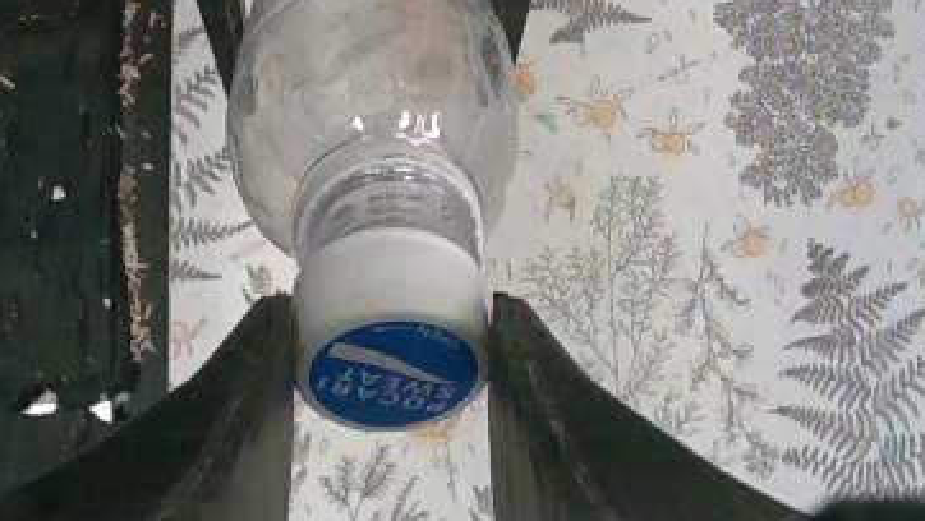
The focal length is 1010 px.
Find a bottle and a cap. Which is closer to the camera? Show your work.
Bottle: pixel (374, 113), depth ≈ 16.9 cm
Cap: pixel (392, 310), depth ≈ 13.4 cm
Compare the depths: 13.4 < 16.9
Answer: cap
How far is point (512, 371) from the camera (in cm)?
11.2
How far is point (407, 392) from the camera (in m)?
0.142
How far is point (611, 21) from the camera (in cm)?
46.7
